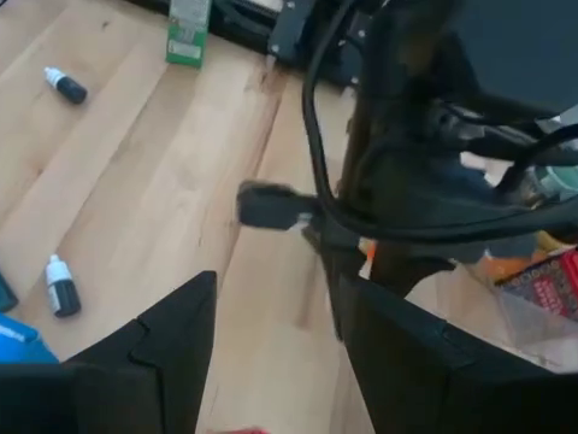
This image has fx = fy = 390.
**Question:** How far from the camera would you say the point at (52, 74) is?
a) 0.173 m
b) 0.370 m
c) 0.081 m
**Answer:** b)

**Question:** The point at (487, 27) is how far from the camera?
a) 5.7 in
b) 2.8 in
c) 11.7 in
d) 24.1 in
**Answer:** a)

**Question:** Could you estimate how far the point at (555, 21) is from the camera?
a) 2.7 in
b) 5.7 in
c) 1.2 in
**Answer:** b)

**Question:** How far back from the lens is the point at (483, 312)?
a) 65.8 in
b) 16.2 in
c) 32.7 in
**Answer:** b)

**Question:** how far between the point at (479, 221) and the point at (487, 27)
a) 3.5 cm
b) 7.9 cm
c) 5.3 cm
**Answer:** b)

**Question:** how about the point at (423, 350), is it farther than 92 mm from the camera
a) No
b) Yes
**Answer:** a)

